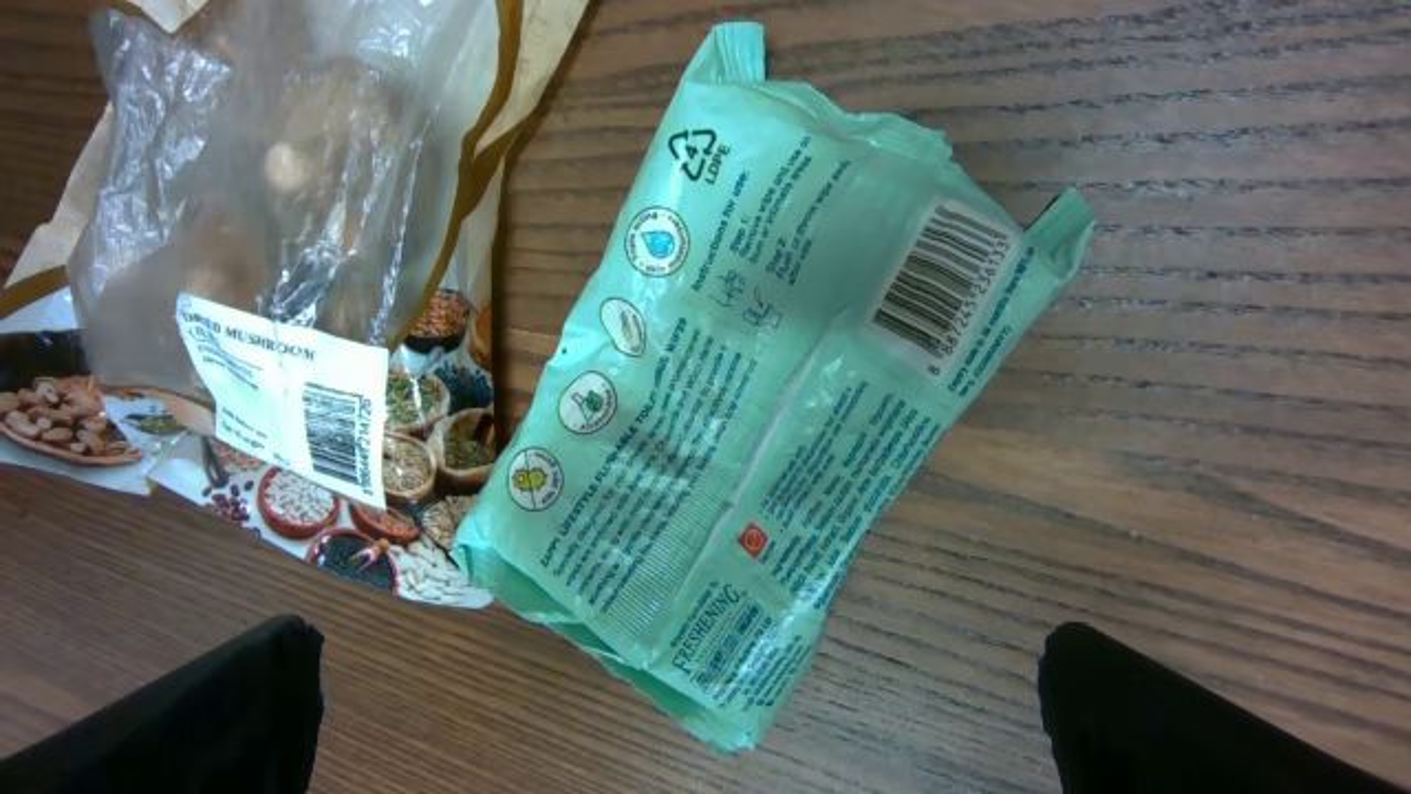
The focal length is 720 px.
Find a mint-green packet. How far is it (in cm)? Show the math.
Position in the image: (750, 442)
Edges: (617, 674), (907, 121)
Size in pixels = sqrt((907 - 617)**2 + (674 - 121)**2) = 624 px
True size ~ 12.1 cm
Depth = focal length * true size / size in pixels = 720 * 12.1 / 624 = 14.0 cm
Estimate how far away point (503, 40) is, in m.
0.141
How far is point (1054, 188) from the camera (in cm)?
13.0
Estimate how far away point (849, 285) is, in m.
0.119
